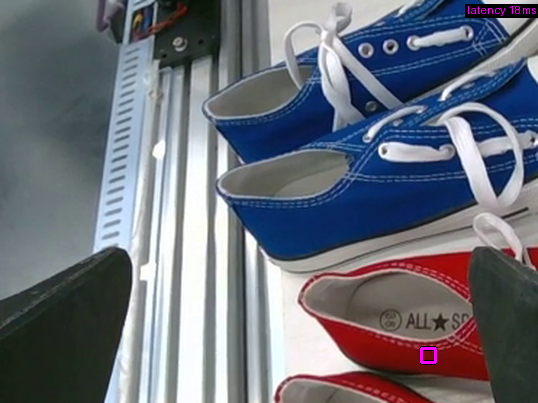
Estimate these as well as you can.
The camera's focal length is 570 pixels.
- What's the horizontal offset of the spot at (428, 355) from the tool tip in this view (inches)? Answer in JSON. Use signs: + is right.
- {"right_in": 2.3}
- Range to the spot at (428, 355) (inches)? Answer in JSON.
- {"estimate_in": 10.6}
